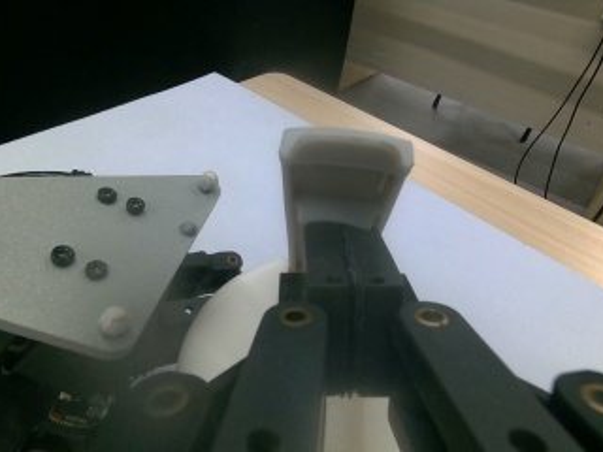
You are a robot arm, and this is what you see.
Query: Of pixel (311, 83) and pixel (95, 179), which one is farther from the camera?
Result: Pixel (311, 83)
Query: Of pixel (228, 68) and pixel (83, 272), which one is farther from the camera?
Result: Pixel (228, 68)
Query: Of pixel (456, 108) and pixel (161, 32), which one is farther from the camera?
Result: Pixel (456, 108)
Query: What depth would a depth sensor at the camera report for pixel (404, 29), in cm?
Result: 136.9 cm
Query: I need the actual distance from pixel (228, 68) to pixel (161, 32), not the on-screen one. Answer in cm.
Result: 20.5 cm
